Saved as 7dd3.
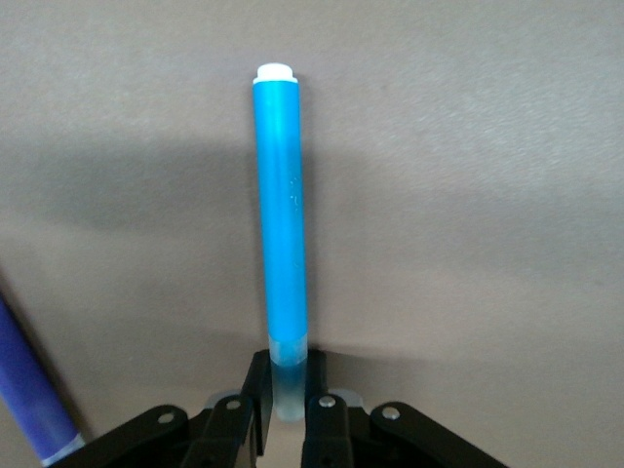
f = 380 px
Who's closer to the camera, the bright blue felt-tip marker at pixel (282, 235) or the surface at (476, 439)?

Should be the bright blue felt-tip marker at pixel (282, 235).

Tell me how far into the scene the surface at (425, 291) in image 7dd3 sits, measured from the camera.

Depth: 5.8in.

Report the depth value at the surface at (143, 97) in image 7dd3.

The surface at (143, 97) in image 7dd3 sits about 5.5in away.

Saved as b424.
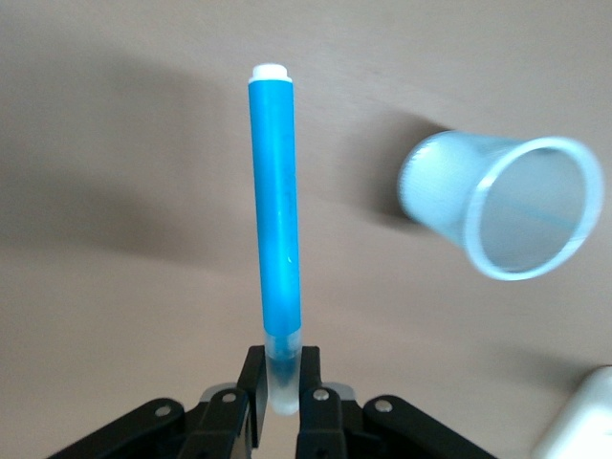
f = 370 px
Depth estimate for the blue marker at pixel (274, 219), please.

It's roughly 5.1in from the lens.

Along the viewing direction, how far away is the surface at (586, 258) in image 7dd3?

Depth: 5.6in.

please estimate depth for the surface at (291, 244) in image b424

It's roughly 5.3in from the lens.

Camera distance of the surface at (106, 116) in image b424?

About 9.4in.

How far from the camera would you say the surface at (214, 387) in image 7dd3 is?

Estimated at 6.4in.

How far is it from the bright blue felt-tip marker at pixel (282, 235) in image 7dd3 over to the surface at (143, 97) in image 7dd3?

That's roughly 2.9in.

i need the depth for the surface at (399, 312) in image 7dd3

Estimated at 5.9in.

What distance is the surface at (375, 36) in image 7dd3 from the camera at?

About 5.1in from the camera.

